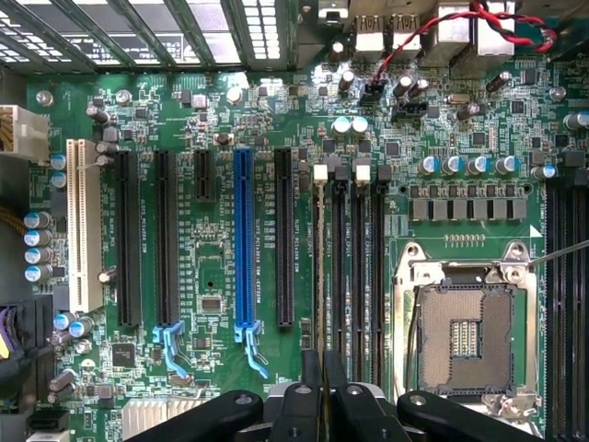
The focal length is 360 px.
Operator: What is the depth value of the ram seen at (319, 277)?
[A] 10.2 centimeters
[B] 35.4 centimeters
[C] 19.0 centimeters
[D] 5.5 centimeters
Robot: C
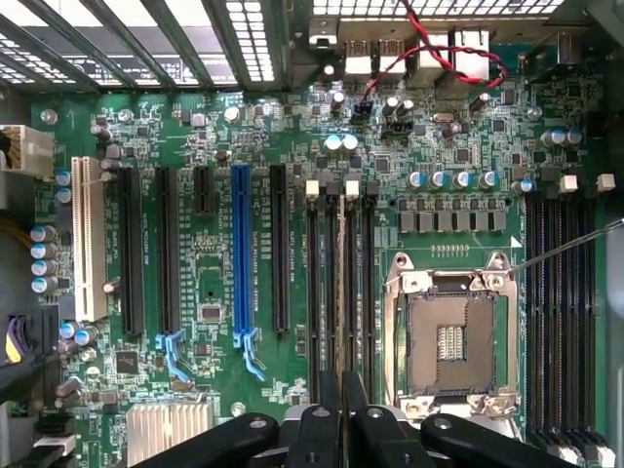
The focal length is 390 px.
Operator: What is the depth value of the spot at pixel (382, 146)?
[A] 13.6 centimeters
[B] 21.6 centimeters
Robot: B
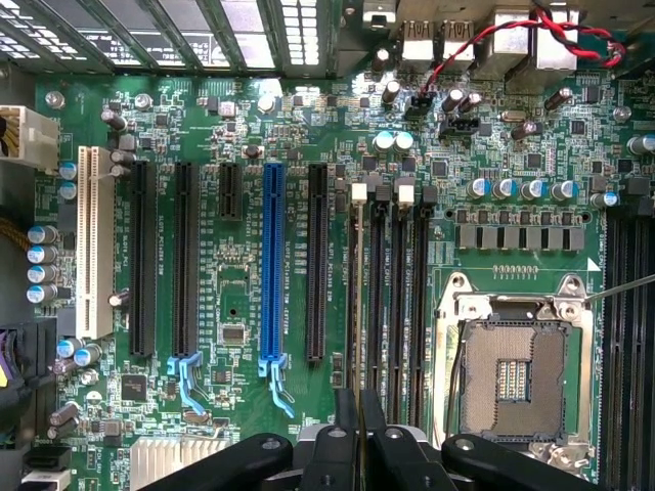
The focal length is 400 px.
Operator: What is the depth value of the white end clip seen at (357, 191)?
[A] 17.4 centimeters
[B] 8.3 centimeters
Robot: A
